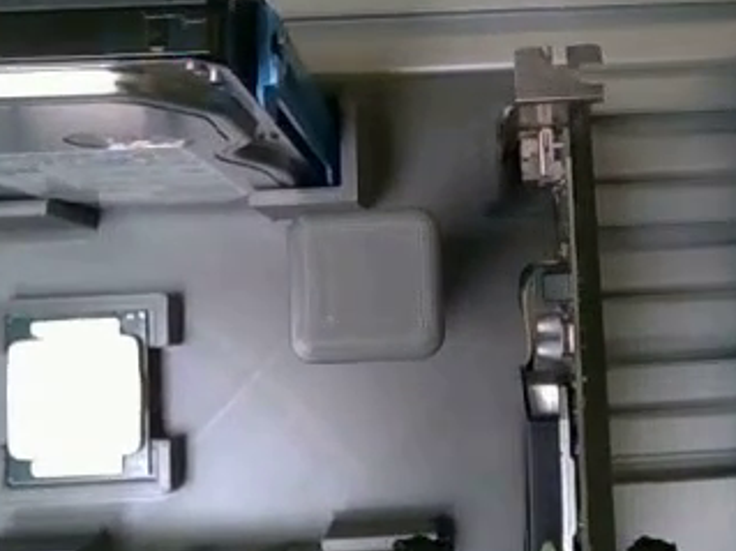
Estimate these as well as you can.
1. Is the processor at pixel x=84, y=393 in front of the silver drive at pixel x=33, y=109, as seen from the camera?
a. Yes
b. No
b.
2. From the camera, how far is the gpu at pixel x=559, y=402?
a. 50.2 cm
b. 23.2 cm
b.
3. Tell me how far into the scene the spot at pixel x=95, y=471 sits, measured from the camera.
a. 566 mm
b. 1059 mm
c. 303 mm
c.
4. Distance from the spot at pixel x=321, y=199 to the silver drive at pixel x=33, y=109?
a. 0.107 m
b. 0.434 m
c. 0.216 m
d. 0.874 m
a.
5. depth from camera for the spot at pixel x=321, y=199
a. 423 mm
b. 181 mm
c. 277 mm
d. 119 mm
c.
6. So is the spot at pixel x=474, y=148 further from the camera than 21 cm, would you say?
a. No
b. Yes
b.
